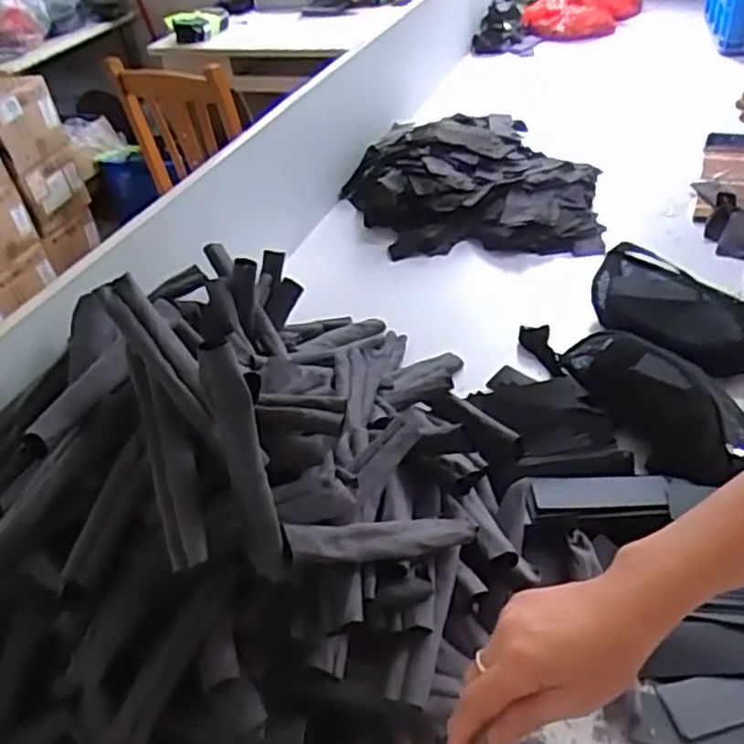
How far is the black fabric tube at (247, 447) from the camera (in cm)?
52.3
